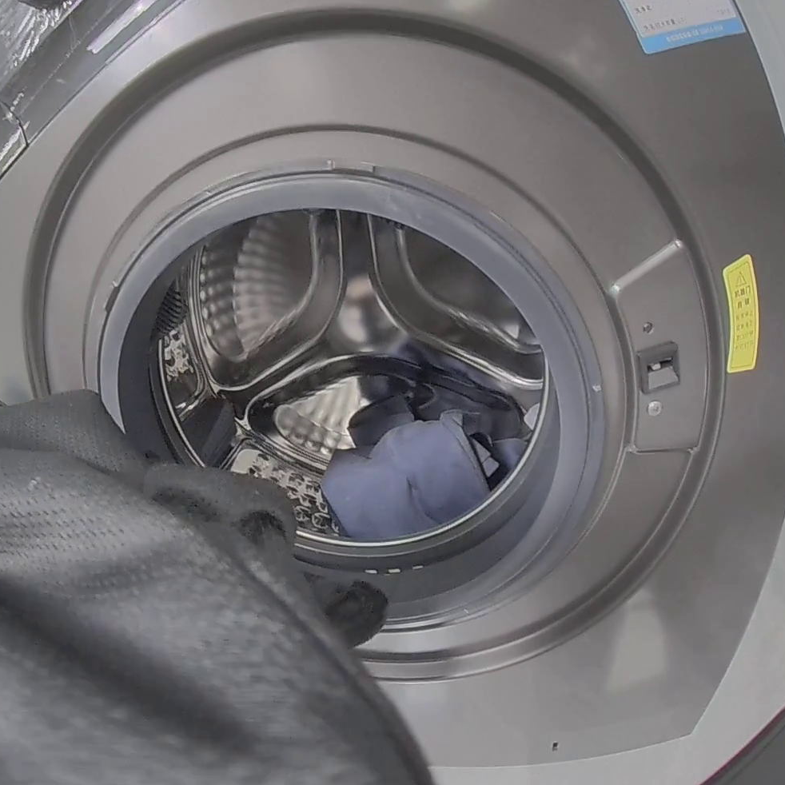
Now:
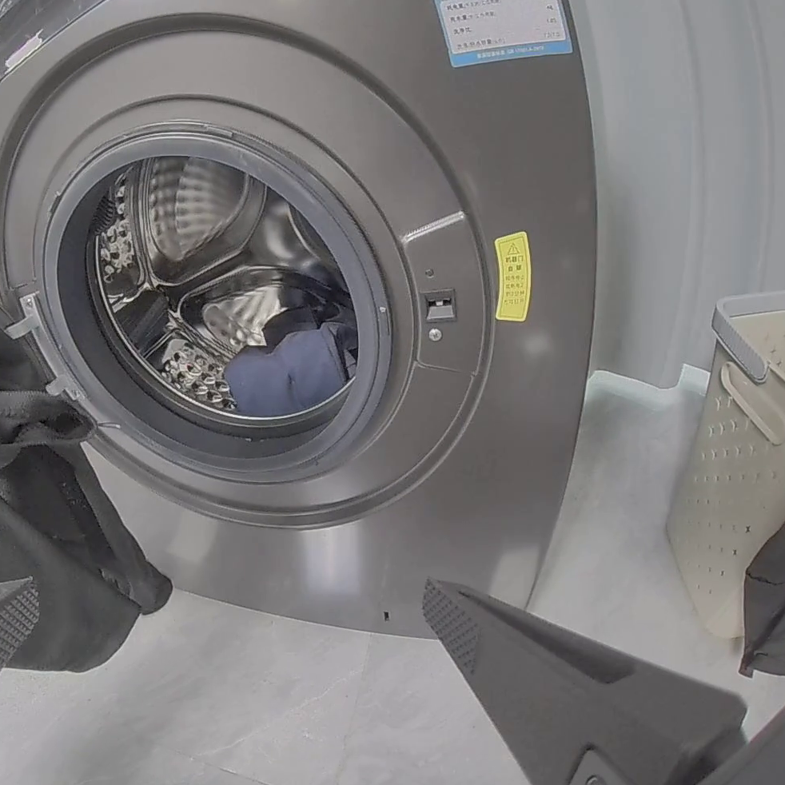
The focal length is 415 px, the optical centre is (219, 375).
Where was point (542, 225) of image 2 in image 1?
[762, 243]
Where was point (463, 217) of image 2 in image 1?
[681, 245]
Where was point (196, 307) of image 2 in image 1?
[265, 412]
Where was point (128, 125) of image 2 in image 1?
[211, 179]
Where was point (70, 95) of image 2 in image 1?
[125, 149]
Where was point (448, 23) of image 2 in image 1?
[626, 1]
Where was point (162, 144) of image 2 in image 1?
[265, 196]
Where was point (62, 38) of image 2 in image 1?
[113, 72]
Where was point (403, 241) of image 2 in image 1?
[613, 288]
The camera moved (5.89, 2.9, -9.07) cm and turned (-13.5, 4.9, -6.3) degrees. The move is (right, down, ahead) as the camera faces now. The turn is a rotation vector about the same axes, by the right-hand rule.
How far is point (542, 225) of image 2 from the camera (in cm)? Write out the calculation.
Match in image 1: (762, 243)
Lens distortion: too large to triangulate
Depth ≈ 18.9 cm
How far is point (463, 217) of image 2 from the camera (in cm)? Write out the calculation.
Match in image 1: (681, 245)
Lens distortion: too large to triangulate
Depth ≈ 20.9 cm
